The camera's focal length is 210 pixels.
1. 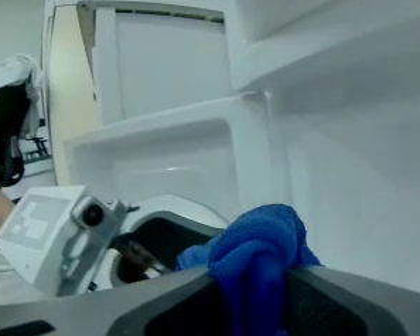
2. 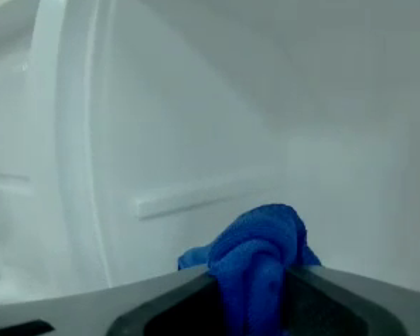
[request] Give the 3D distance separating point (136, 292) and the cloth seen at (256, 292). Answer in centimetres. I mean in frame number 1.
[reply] 5.3
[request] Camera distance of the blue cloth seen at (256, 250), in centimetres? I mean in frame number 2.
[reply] 9.1
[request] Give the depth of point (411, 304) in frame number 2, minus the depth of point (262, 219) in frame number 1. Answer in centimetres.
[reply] -5.3
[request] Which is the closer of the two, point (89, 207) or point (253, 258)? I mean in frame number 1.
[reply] point (253, 258)
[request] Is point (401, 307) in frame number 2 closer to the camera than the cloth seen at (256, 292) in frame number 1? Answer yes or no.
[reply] yes
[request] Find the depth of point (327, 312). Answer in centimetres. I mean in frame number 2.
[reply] 6.3
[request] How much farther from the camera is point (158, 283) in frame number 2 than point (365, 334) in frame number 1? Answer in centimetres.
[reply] 4.3
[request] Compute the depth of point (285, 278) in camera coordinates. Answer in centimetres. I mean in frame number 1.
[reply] 9.0
